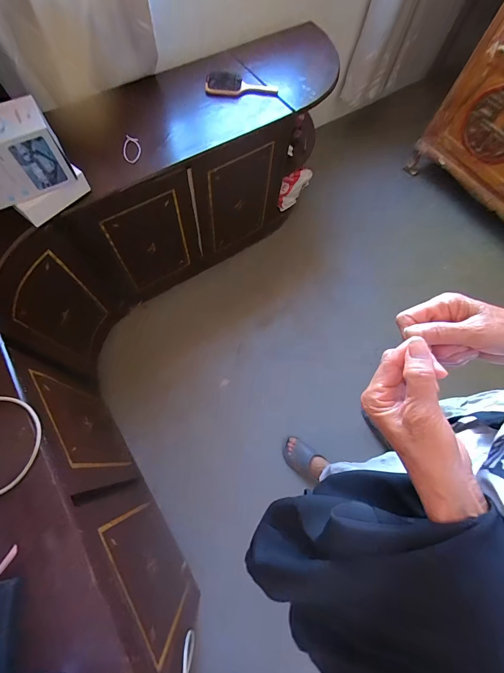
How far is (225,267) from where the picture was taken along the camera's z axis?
1.528 meters

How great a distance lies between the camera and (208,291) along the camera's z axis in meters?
1.460

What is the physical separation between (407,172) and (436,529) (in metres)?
2.336

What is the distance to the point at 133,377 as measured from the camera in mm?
1361

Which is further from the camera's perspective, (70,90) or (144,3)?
(70,90)

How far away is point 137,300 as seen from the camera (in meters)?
1.288

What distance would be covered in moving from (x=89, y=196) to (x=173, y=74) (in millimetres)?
541

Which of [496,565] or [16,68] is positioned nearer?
[496,565]

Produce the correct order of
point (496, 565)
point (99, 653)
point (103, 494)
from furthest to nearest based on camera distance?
point (103, 494)
point (99, 653)
point (496, 565)

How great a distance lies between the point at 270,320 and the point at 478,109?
4.946 ft

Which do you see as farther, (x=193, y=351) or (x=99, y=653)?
(x=193, y=351)

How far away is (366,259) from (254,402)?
115.9cm

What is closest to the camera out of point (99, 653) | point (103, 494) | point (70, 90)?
point (99, 653)

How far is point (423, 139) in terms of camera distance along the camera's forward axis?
1.852 m

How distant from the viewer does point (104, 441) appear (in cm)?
91.3

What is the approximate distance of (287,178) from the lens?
1.487 metres

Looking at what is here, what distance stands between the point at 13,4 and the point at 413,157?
6.911 ft

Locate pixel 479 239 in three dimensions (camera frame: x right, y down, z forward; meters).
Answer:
(1.304, -0.567, 1.804)

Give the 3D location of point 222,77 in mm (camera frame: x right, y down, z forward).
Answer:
(-105, -885, 987)

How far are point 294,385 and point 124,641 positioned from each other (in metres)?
1.139

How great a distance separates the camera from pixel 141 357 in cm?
137.9

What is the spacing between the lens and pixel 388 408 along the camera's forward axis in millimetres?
283

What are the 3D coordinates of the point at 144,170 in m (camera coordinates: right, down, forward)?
(-0.466, -0.712, 1.251)
